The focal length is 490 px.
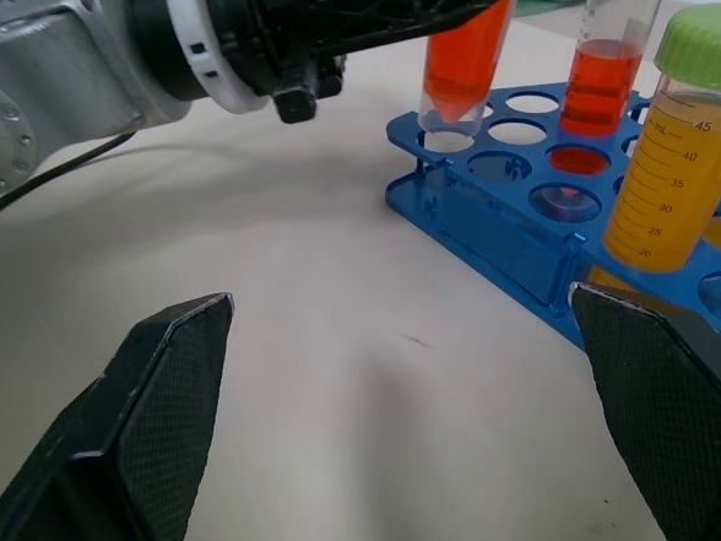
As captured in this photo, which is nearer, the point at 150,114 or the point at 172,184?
the point at 150,114

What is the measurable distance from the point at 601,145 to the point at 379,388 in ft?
0.502

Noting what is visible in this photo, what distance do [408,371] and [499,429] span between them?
1.55 inches

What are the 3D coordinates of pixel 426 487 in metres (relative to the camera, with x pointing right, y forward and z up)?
(0.021, 0.151, -0.069)

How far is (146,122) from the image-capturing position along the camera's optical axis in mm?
195

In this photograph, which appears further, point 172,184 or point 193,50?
point 172,184

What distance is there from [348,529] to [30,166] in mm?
172

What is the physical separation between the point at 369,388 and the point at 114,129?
14.2 centimetres

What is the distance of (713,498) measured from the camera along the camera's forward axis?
0.061 meters

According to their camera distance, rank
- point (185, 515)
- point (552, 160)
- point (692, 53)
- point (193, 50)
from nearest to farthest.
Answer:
point (185, 515), point (692, 53), point (193, 50), point (552, 160)

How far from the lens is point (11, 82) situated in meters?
0.162

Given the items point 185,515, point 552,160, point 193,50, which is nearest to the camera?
point 185,515

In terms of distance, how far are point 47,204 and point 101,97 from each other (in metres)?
0.131

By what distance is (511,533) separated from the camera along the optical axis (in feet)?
0.450

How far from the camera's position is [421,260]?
236 mm

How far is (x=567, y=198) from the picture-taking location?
0.203m

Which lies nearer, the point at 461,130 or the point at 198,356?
the point at 198,356

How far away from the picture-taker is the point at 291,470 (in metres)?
0.157

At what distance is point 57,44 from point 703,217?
0.720 ft

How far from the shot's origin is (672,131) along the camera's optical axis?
5.55 inches

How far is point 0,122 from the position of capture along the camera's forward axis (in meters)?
0.165

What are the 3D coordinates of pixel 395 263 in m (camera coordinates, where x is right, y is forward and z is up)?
(0.017, 0.236, 0.004)

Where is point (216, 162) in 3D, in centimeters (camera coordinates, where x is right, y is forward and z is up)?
(-9.1, 30.3, 6.8)
